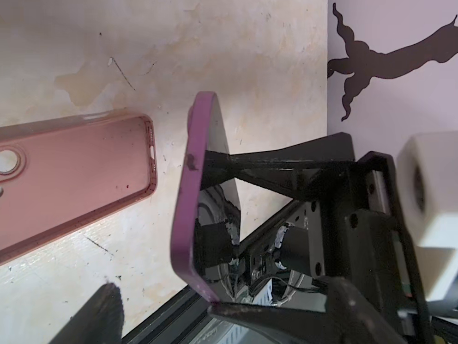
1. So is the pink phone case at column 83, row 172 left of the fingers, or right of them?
left
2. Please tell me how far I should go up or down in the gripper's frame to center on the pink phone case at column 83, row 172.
5.3 cm down
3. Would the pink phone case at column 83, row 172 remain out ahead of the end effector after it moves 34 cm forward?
no
